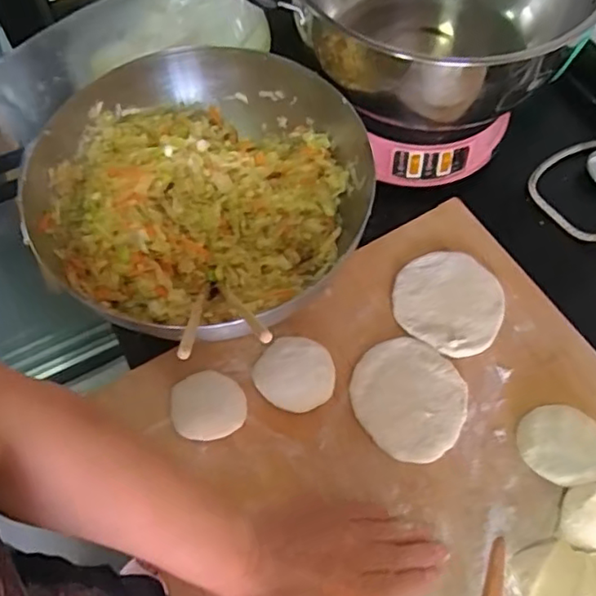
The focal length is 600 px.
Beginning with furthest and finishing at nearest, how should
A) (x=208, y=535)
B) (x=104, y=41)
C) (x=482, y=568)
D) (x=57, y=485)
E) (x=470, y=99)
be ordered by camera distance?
(x=104, y=41) → (x=470, y=99) → (x=482, y=568) → (x=208, y=535) → (x=57, y=485)

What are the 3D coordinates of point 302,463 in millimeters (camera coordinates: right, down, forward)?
(4, 132, 473)

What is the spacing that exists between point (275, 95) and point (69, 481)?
1.273 feet

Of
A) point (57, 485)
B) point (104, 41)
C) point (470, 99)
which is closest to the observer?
point (57, 485)

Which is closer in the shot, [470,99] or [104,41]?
[470,99]

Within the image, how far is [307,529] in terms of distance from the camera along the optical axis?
16.08 inches

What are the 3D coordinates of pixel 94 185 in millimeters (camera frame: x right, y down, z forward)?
(-180, -99, 526)

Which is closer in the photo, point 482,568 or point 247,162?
point 482,568

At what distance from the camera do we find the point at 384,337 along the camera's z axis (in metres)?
0.518

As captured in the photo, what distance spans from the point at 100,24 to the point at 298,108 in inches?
7.92

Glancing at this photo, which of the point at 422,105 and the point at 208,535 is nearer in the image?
the point at 208,535

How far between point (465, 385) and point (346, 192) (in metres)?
0.198

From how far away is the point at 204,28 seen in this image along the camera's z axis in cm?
55.5

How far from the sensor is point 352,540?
1.355 ft

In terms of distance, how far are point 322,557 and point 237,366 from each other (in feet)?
0.569

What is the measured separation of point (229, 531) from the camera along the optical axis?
0.371m

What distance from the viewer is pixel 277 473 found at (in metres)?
0.471

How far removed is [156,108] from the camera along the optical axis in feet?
1.844

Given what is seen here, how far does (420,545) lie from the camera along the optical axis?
431 millimetres

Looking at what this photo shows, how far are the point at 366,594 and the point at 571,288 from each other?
584 millimetres

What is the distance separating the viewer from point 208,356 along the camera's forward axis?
51.5cm

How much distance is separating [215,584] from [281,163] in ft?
1.146

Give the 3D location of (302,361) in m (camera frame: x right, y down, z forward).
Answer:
(0.004, 0.052, 0.492)
